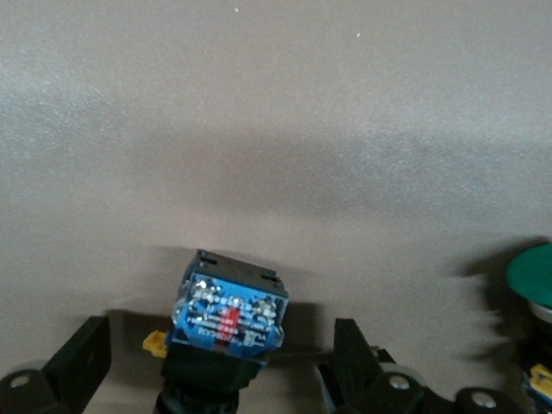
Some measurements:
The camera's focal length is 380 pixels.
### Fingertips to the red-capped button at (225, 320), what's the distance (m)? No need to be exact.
0.05

